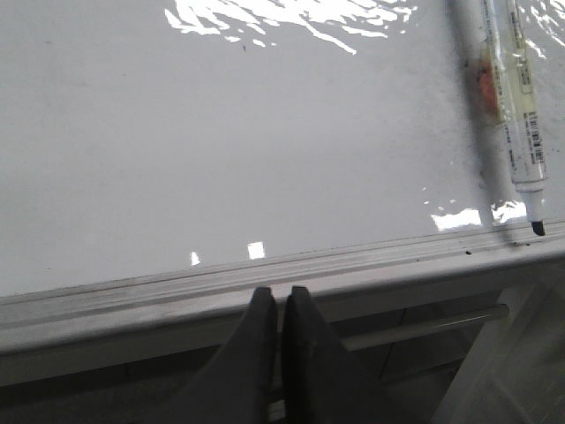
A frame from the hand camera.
Vertical offset of the whiteboard @ (229, 150) w.r.t. gripper axis, gripper frame.
Options: up by 26 mm | down by 26 mm
up by 26 mm
What lateral offset do the fingertips have to make up to be aligned with the whiteboard @ (229, 150)?
Options: left by 21 mm | right by 21 mm
left by 21 mm
